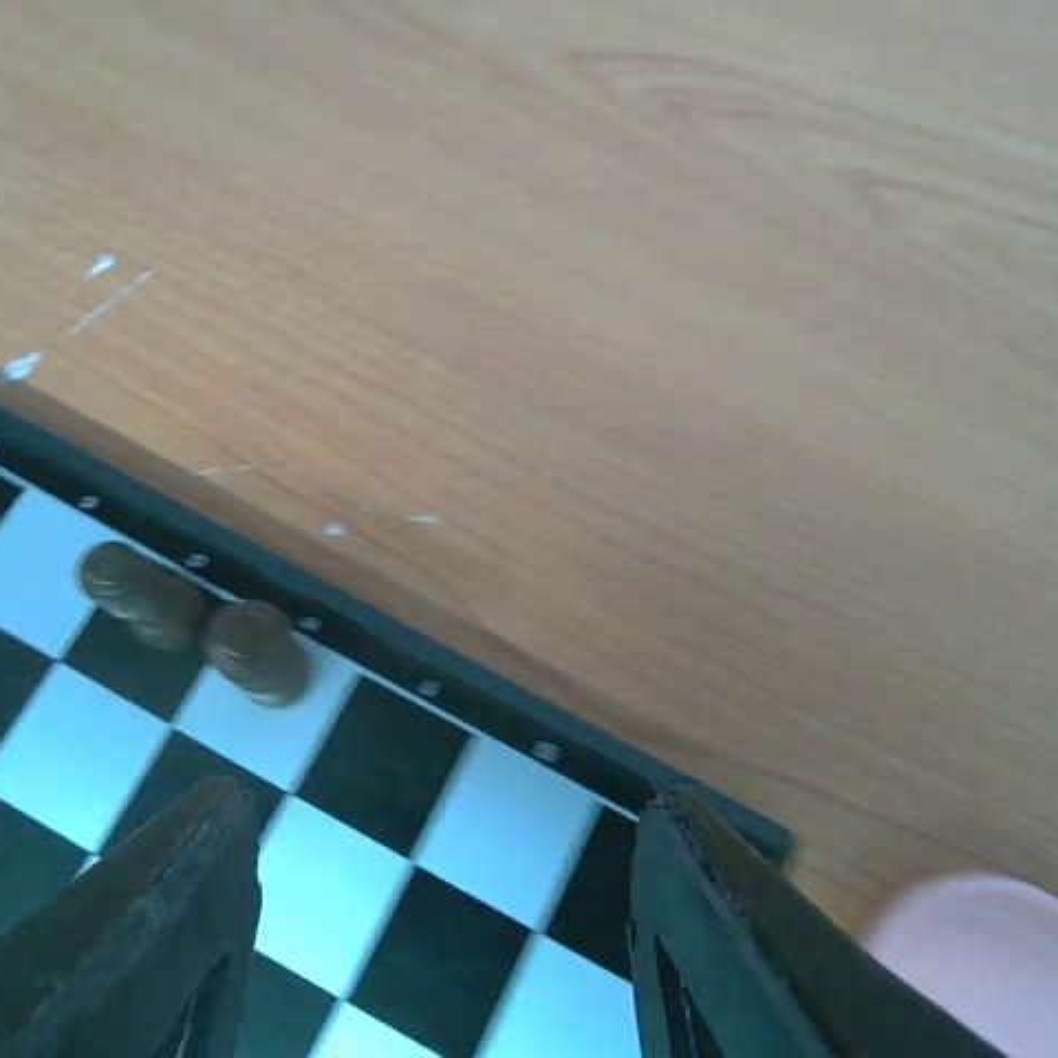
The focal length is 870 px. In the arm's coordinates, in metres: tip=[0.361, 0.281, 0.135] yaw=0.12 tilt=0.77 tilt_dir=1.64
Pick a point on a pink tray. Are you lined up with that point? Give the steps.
Pink tray: at (1026, 968)
Where the gripper would land, going straight down: (432, 824)
Error right in the picture ≈ 0.143 m
Error up in the picture ≈ -0.031 m
Picture right, in the arm's axes = (cos(yaw), sin(yaw)) = (cos(0.12), sin(0.12)) = (0.993, 0.120)
Picture up, in the arm's axes = (-sin(yaw), cos(yaw)) = (-0.120, 0.993)
Move = error right × picture right + error up × picture up = 0.143 × (0.993, 0.120) + (-0.031) × (-0.120, 0.993) = (0.146, -0.014) m
New position = tip + move = (0.361, 0.281) + (0.146, -0.014) = (0.507, 0.267) m
Distance to move = √(0.146² + (-0.014)²) = 0.147 m
Lined up (within 0.02 m)? 0.147 ≥ 0.02, so no
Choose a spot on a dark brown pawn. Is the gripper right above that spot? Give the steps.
Dark brown pawn: at (164, 607)
Where the gripper would land, going straight down: (432, 824)
Error right in the picture ≈ -0.058 m
Error up in the picture ≈ 0.043 m
Picture right, in the arm's axes = (cos(yaw), sin(yaw)) = (cos(0.12), sin(0.12)) = (0.993, 0.120)
Picture up, in the arm's axes = (-sin(yaw), cos(yaw)) = (-0.120, 0.993)
Move = error right × picture right + error up × picture up = -0.058 × (0.993, 0.120) + 0.043 × (-0.120, 0.993) = (-0.063, 0.036) m
New position = tip + move = (0.361, 0.281) + (-0.063, 0.036) = (0.298, 0.317) m
Distance to move = √((-0.063)² + 0.036²) = 0.073 m
Lined up (within 0.02 m)? 0.073 ≥ 0.02, so no
